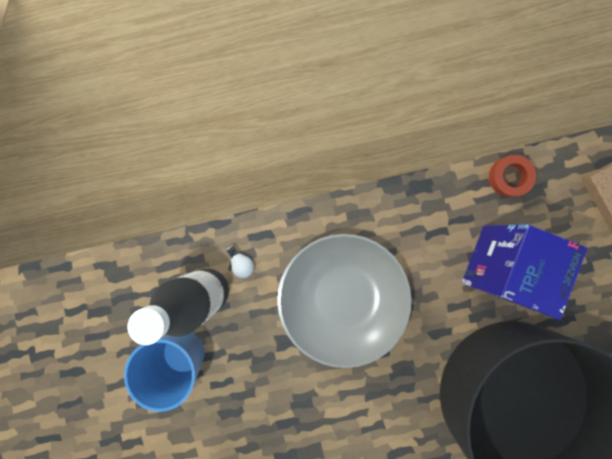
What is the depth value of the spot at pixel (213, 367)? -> 619 mm
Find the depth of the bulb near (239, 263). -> 592 mm
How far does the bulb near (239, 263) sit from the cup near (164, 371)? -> 171 mm
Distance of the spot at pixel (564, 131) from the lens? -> 1219 mm
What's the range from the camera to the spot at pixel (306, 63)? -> 1225 mm
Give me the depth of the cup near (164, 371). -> 597 mm
